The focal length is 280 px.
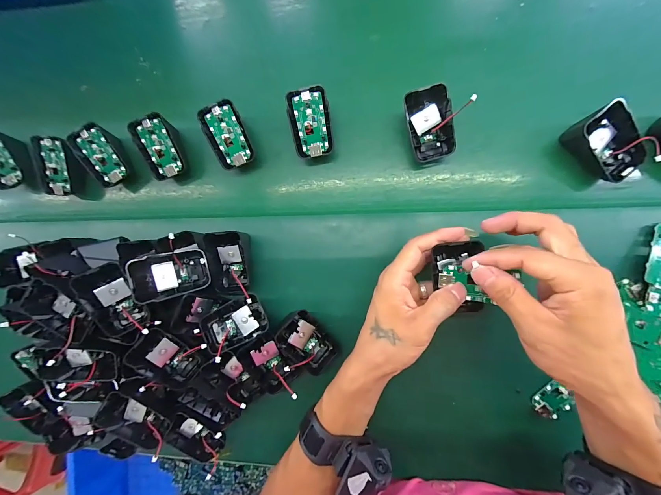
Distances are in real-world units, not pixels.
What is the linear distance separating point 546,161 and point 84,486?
113.2 centimetres

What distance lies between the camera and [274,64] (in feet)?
1.237

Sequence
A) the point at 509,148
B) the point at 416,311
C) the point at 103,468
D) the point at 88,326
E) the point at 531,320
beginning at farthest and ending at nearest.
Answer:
the point at 103,468 → the point at 509,148 → the point at 88,326 → the point at 416,311 → the point at 531,320

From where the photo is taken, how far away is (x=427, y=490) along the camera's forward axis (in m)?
0.295

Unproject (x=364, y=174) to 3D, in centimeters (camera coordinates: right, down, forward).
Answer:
(4.0, -8.3, 32.6)

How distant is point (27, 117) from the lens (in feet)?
1.308

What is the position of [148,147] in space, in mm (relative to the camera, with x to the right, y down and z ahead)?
(-214, -118, 335)

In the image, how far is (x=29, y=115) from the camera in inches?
15.85

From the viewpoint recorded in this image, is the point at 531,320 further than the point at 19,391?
No

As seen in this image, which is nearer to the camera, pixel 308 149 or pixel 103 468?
pixel 308 149

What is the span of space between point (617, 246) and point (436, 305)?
209 millimetres

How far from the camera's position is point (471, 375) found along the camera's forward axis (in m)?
0.303

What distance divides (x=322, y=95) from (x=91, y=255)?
1.008 feet

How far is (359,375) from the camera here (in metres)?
0.246

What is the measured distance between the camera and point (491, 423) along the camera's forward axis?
0.304 meters

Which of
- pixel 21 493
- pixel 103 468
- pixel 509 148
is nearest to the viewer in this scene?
pixel 509 148

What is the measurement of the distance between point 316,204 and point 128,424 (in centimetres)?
30.7

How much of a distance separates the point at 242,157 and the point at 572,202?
358 mm

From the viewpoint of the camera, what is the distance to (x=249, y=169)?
34.5cm

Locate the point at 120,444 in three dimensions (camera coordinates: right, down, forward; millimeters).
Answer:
(-233, 220, 317)

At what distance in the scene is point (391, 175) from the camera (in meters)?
0.321

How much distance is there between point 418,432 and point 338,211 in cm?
26.1

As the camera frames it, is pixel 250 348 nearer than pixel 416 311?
No
